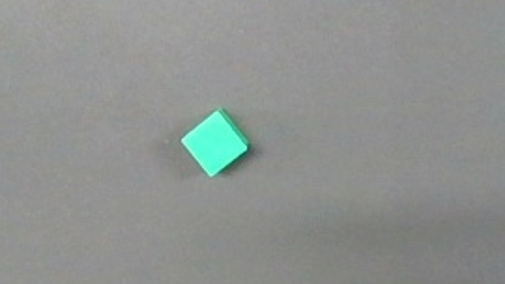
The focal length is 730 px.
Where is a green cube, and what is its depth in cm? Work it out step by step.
Pixel: (214, 142)
Edges: (195, 159), (236, 126)
Size in pixels = √((236 − 195)² + (159 − 126)²) = 53 px
Real size ≈ 3.9 cm
Depth = focal length × real size ÷ size in pixels = 730 × 3.9 ÷ 53 = 53.7 cm
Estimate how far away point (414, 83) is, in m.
0.556
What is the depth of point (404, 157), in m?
0.569
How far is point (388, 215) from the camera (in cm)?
58.0
